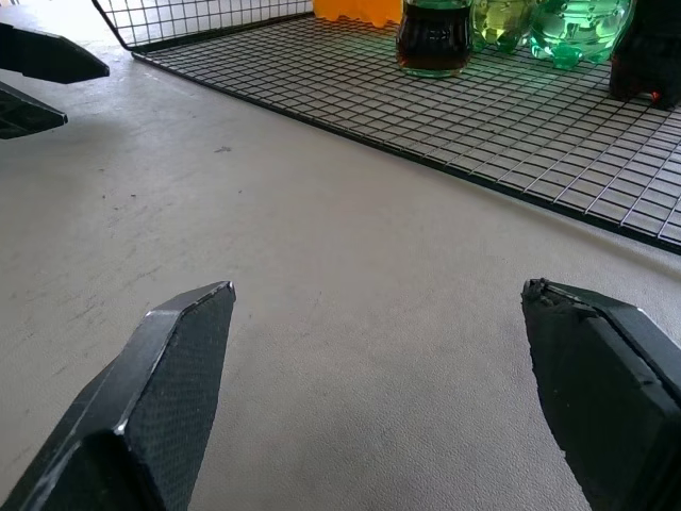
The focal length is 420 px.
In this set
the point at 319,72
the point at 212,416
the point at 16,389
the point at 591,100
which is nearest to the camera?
the point at 212,416

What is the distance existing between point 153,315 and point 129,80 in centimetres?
31.8

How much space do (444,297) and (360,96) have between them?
0.595 ft

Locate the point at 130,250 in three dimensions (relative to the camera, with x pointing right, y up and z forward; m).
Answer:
(-0.080, 0.001, 0.162)

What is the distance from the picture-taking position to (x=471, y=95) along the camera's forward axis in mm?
273

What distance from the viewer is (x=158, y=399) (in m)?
0.063

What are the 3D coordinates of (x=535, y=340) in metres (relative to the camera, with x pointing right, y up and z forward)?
(0.045, -0.019, 0.094)

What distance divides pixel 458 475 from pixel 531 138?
0.601ft

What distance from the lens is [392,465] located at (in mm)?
98

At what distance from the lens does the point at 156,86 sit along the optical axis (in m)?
0.312

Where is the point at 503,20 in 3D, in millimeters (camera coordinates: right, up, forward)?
(130, 183, 326)

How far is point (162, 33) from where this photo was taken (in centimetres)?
40.5

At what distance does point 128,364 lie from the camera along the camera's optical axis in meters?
0.064

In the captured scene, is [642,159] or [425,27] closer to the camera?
[642,159]

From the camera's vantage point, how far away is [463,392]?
112 mm

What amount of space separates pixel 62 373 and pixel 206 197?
96mm

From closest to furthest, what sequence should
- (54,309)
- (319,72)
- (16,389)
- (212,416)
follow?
(212,416) → (16,389) → (54,309) → (319,72)

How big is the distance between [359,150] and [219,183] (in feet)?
0.241

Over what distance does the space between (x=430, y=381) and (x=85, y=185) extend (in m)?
0.185

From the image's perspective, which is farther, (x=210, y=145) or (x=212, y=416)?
(x=210, y=145)

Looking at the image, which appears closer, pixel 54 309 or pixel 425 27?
pixel 54 309

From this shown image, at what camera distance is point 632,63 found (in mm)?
247

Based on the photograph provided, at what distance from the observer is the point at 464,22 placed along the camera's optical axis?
11.34 inches
